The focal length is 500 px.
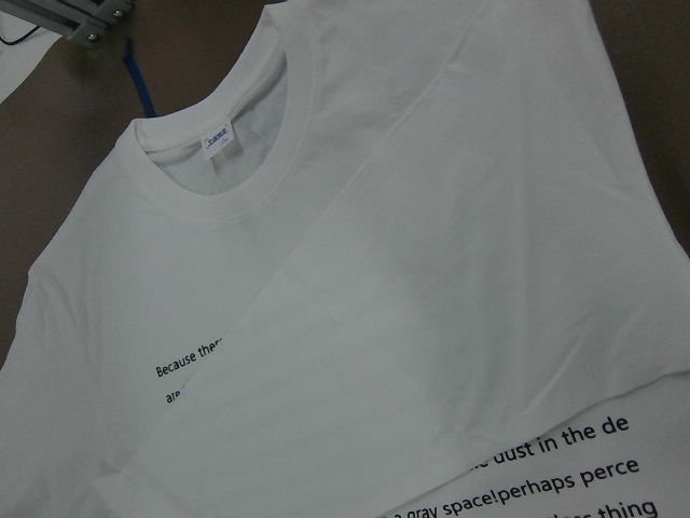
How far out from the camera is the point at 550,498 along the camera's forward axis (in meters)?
0.291

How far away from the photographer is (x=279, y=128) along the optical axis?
1.190ft

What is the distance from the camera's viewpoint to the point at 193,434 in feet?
1.321

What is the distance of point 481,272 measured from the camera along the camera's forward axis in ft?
0.998

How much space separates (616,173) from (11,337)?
0.551m

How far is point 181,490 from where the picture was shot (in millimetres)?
409

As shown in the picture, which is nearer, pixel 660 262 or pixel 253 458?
pixel 660 262

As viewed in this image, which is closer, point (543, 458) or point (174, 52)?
point (543, 458)

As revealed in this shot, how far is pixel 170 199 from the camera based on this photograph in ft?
1.331

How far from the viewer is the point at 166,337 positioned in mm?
413

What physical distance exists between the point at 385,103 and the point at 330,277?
0.123 meters

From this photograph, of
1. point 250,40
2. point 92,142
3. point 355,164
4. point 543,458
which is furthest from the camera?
point 92,142

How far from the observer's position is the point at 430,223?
0.316 metres

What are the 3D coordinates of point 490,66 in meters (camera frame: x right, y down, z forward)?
(0.086, -0.114, 0.299)

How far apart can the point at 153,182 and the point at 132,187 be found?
0.025 m

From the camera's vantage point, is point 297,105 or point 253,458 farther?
point 253,458

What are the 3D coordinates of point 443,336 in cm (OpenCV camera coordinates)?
(6.2, 5.0, 31.5)

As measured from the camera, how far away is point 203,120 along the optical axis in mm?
388

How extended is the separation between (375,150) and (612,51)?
0.146m

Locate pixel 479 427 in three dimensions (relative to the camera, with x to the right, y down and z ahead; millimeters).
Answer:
(82, 105, 307)

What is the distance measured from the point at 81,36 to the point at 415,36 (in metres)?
0.285

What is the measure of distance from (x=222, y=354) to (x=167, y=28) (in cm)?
26.6

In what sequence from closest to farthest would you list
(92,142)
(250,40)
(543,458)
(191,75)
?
(543,458) → (250,40) → (191,75) → (92,142)
